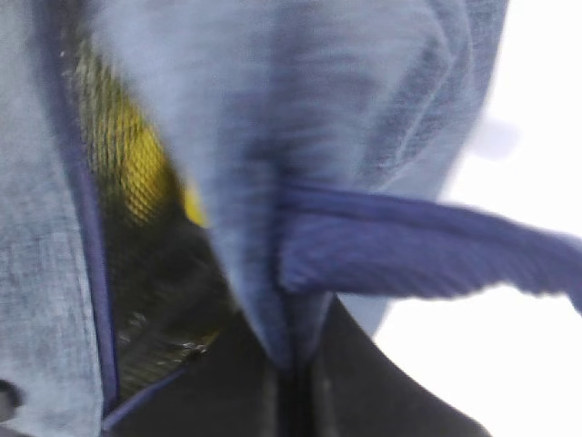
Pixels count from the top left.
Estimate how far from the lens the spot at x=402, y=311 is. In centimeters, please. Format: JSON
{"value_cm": 27.6}
